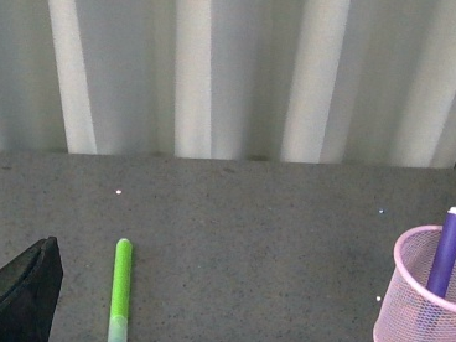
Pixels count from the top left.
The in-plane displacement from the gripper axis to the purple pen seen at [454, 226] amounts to 17.9 centimeters to the right and 16.7 centimeters down.
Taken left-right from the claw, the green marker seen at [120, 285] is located 9.0 centimeters to the left.
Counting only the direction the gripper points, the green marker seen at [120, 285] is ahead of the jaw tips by 25.4 centimeters.
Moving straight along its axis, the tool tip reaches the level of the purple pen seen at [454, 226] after 22.4 centimeters.
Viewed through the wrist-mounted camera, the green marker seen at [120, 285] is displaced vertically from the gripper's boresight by 25.8 centimeters down.
